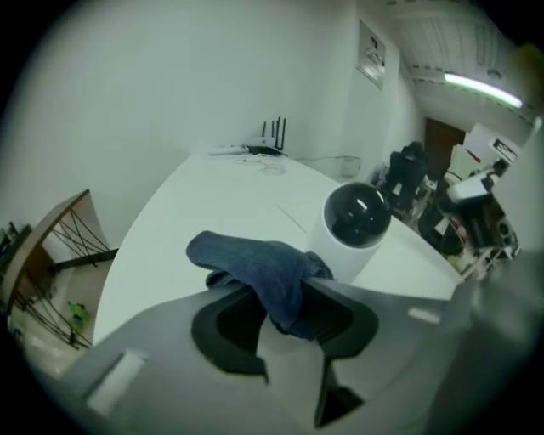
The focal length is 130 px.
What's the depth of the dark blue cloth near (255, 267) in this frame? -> Maybe 3.5 in.
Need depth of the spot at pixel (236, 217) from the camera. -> About 9.0 in.
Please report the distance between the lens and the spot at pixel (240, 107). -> Approximately 26.5 in.
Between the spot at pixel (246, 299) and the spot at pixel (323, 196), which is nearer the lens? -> That would be the spot at pixel (246, 299).
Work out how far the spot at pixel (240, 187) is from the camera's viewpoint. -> About 13.0 in from the camera.
